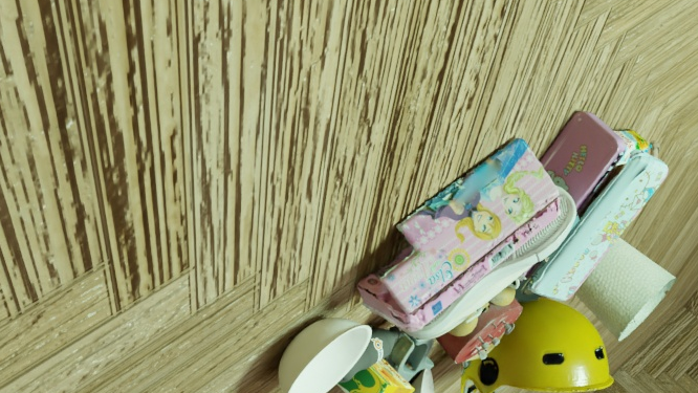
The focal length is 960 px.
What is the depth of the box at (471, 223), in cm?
96.1
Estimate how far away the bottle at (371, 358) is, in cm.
105.8
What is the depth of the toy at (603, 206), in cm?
140.8
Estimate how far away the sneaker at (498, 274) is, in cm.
109.1
